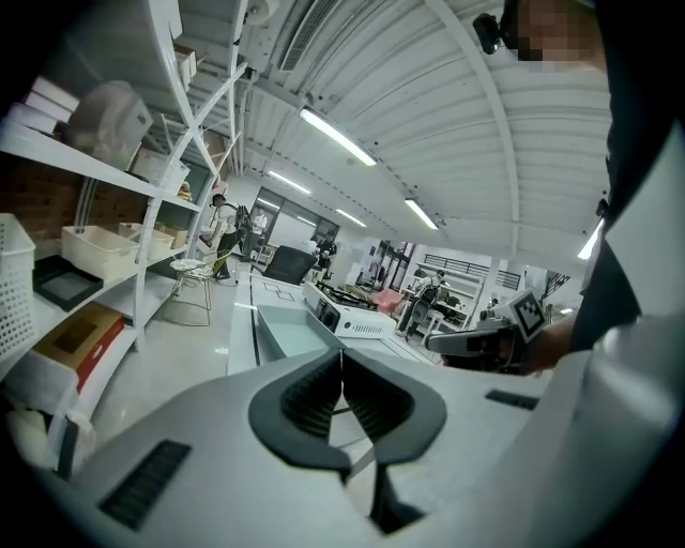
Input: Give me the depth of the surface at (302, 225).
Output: 431.4 centimetres
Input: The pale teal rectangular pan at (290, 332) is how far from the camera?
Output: 38.7 centimetres
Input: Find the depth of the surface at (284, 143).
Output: 260.8 centimetres
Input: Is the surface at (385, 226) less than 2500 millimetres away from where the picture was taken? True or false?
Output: False
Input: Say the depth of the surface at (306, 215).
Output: 432.7 centimetres
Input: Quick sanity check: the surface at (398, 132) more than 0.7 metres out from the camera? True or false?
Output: True
